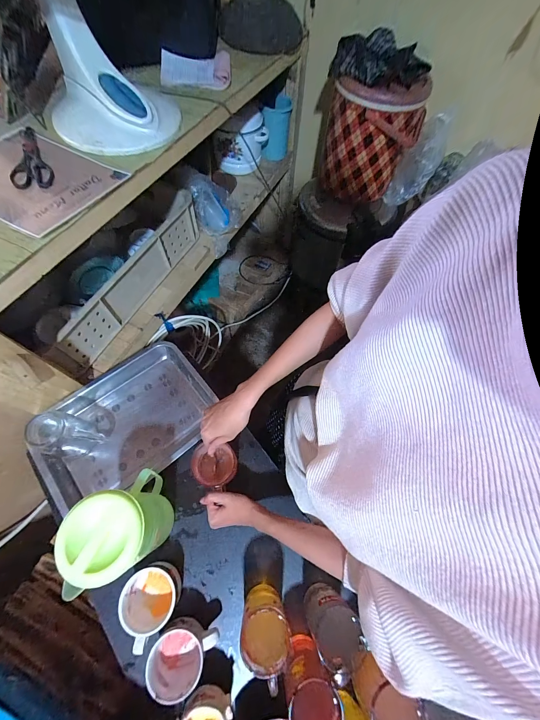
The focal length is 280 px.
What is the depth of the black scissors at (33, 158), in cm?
55.4
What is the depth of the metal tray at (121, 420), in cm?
61.0
